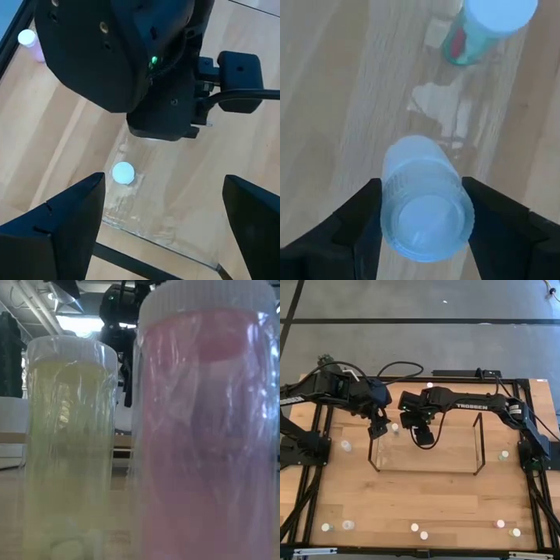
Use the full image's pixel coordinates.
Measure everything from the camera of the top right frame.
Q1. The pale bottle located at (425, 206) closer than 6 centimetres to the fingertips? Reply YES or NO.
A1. YES.

